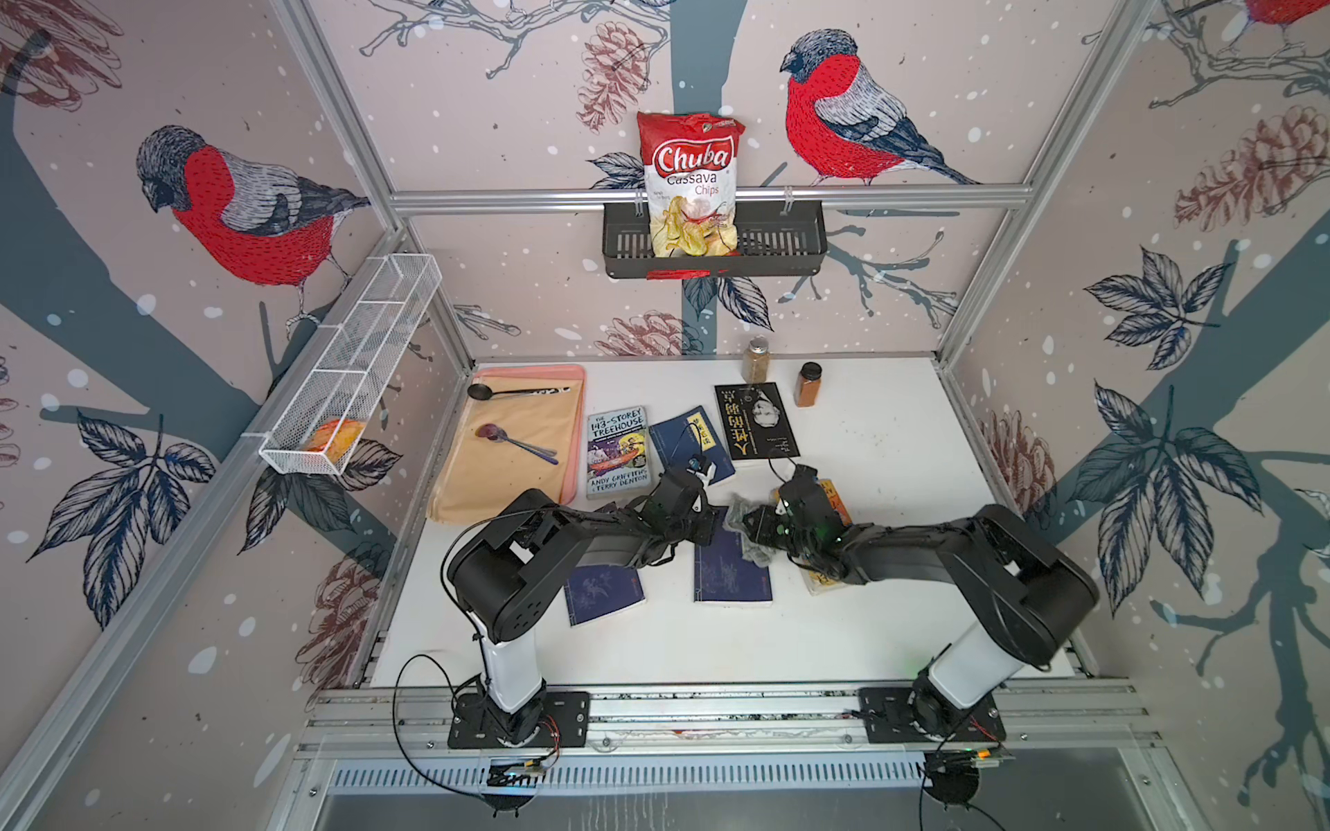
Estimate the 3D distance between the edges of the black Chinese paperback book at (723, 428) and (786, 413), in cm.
14.8
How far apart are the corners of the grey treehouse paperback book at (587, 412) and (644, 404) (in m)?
0.127
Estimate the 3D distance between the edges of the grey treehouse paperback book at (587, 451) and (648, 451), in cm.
12.7
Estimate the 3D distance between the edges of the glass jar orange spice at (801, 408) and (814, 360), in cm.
11.8
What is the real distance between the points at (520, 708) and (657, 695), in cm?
23.5
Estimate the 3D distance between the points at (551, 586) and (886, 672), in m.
0.602
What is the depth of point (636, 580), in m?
0.864
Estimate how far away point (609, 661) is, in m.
0.823
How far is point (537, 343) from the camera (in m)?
1.252
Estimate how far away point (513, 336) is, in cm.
123.1
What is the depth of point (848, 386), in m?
1.230
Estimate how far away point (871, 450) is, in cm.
106.2
